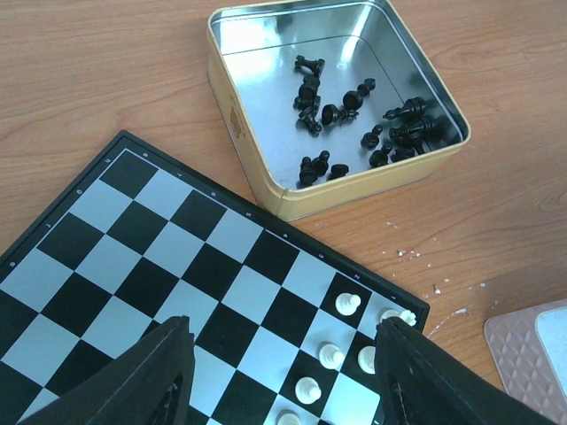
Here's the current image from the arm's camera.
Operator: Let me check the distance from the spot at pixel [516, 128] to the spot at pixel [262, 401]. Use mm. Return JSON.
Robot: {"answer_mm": 379}
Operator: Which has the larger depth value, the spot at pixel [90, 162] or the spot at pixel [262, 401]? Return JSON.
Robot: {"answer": "spot at pixel [90, 162]"}
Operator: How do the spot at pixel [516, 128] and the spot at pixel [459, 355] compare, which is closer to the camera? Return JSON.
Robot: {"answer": "spot at pixel [459, 355]"}
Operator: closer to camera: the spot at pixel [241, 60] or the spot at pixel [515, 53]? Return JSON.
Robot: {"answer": "spot at pixel [241, 60]"}
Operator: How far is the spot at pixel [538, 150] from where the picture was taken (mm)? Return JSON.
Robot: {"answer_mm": 371}
